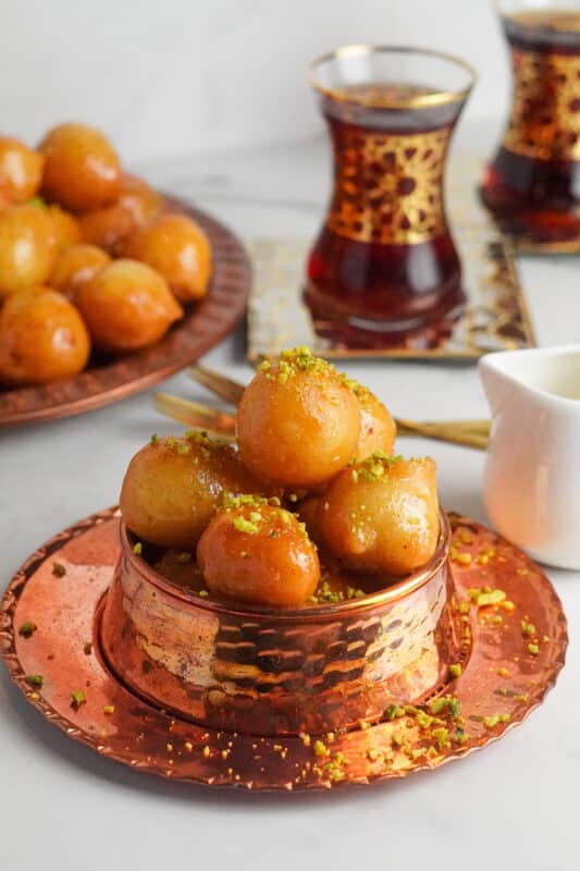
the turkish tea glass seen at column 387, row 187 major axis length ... 0.12 metres.
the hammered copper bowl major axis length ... 0.10 metres.
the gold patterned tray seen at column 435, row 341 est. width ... 0.12 metres.
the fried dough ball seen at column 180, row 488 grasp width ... 0.04 metres.
